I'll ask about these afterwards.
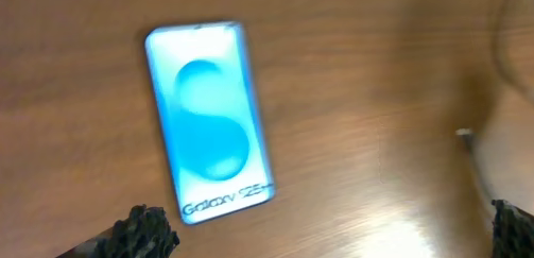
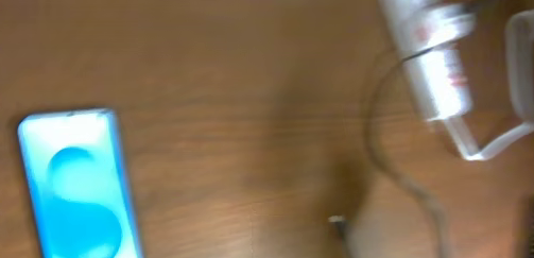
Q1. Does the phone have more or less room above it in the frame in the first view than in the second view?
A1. less

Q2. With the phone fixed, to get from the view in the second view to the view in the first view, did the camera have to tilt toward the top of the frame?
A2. no

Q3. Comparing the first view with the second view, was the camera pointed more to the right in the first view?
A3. no

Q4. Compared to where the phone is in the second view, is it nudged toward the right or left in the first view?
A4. right

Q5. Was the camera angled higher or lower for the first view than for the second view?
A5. lower

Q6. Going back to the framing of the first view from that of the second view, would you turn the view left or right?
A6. left

